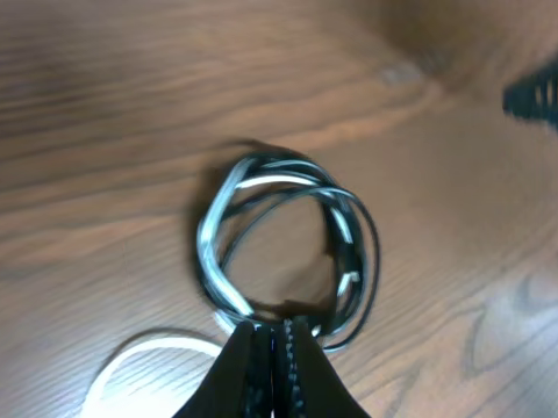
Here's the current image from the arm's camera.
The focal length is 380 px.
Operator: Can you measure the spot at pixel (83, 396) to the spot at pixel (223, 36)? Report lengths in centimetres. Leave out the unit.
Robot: 23.8
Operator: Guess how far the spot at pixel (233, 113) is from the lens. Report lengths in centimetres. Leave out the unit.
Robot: 25.6
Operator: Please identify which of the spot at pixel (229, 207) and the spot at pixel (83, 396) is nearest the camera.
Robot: spot at pixel (83, 396)
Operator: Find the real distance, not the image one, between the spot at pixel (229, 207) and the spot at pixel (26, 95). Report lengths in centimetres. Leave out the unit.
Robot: 13.1
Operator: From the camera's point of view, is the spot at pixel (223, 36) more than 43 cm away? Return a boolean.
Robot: False
